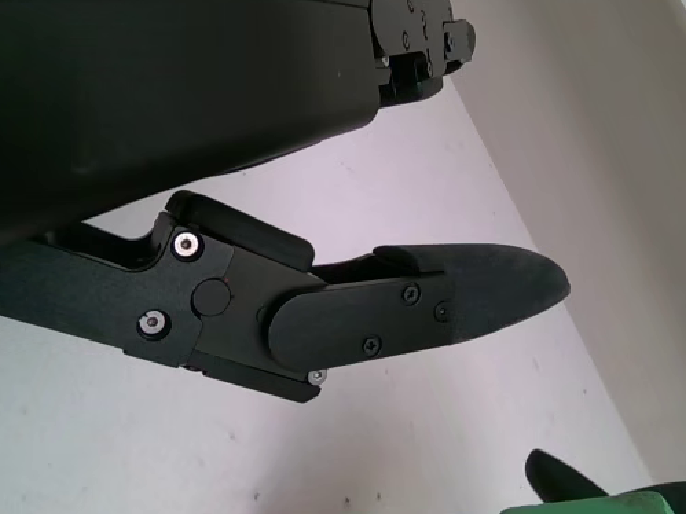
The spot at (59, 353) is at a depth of 17.4 centimetres.
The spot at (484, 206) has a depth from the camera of 51.9 centimetres.
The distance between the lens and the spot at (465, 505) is 32.3 centimetres.
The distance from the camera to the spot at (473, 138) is 55.5 centimetres.
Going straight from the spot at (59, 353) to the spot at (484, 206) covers 42.1 centimetres.
